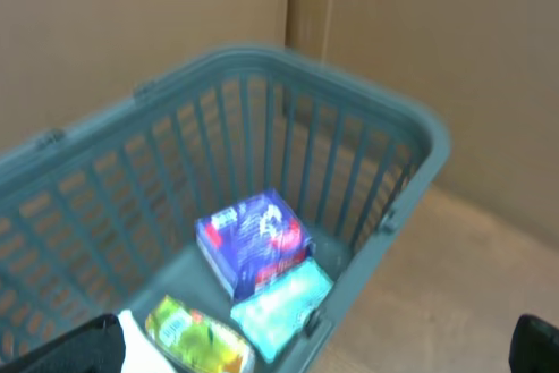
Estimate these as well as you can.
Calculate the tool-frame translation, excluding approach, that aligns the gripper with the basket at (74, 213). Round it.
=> Left: 23 cm and down: 9 cm.
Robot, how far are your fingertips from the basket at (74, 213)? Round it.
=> 35 cm.
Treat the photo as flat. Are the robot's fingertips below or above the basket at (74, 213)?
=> Below.
